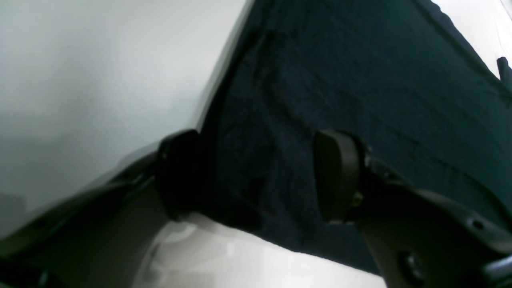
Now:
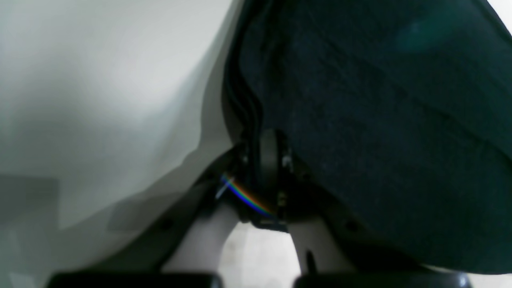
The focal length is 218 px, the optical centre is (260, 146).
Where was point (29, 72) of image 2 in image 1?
out of view
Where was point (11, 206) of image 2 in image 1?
out of view
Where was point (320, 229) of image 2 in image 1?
on the gripper
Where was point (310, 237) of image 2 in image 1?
on the gripper
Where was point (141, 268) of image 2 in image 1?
on the gripper
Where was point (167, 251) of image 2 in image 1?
on the gripper
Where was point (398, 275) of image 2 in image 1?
on the gripper
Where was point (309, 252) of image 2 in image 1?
on the gripper
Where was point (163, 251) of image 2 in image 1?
on the gripper
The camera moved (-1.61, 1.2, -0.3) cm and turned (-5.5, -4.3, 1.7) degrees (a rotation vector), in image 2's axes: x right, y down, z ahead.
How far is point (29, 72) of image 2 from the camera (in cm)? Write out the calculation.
Same point in image 1: out of view, so can't triangulate
Depth ≈ 9.4 cm
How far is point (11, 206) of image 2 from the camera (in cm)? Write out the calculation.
Same point in image 1: out of view, so can't triangulate
Depth ≈ 9.0 cm
